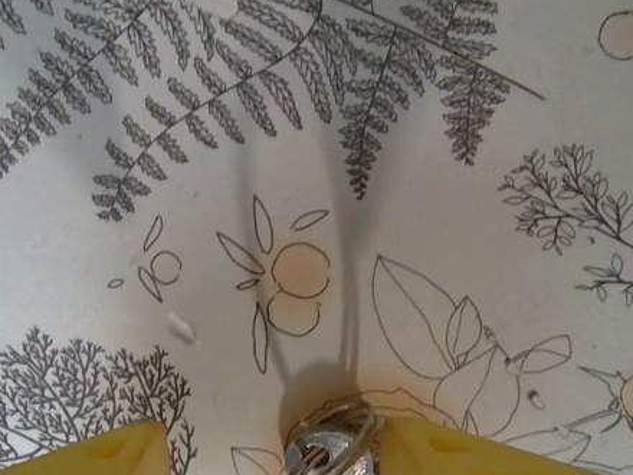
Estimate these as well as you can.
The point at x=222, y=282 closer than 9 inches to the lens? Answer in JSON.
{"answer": true}
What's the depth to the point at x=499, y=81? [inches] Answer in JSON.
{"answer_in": 3.8}
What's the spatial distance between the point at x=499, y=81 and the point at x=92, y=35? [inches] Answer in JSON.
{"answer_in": 2.7}
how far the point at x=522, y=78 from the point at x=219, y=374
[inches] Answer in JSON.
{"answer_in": 2.9}
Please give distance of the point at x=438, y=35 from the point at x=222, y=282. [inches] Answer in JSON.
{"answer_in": 2.2}
